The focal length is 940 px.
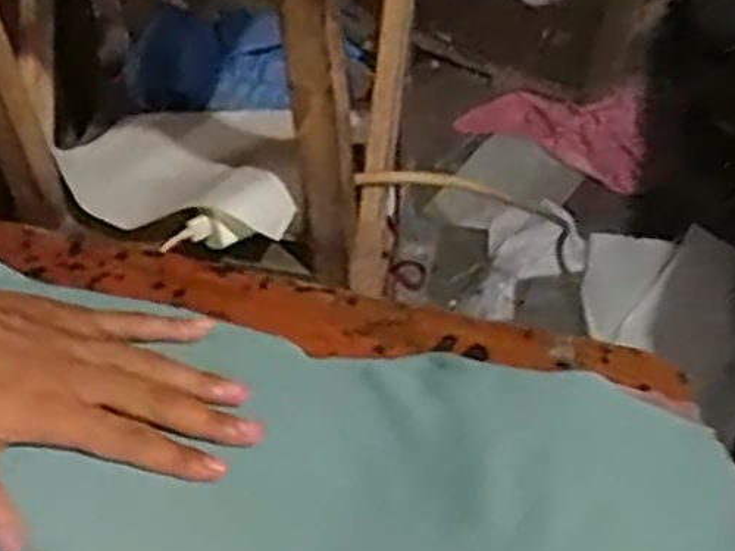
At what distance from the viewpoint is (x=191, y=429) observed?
473 millimetres

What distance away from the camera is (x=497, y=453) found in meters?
0.477

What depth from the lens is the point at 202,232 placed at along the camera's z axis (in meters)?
0.683

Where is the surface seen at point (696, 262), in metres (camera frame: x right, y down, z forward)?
(0.517, -0.021, 1.512)

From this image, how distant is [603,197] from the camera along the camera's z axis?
1745 mm

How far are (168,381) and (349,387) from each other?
9.5 cm

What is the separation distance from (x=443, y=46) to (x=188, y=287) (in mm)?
1491

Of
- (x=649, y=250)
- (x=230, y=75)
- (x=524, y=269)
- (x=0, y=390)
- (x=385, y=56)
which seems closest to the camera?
(x=0, y=390)

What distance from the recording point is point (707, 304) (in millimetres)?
1530

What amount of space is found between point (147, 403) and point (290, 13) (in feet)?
0.778

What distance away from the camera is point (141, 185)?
0.768 metres

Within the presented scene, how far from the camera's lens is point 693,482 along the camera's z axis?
0.469 metres

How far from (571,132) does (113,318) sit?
1.391 metres

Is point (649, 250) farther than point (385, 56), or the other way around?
point (649, 250)

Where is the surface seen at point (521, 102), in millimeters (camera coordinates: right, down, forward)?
(297, -337, 1845)

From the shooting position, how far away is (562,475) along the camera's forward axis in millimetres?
472

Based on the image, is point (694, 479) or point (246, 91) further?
point (246, 91)

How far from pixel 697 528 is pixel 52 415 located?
319 millimetres

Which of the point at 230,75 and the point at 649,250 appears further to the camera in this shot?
the point at 649,250

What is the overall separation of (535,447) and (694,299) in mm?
1148

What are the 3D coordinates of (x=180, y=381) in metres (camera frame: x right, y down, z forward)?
(-0.098, 0.055, 0.483)

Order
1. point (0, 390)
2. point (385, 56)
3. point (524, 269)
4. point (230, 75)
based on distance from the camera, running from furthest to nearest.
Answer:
point (524, 269) → point (230, 75) → point (385, 56) → point (0, 390)

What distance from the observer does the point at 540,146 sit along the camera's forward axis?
5.874 feet
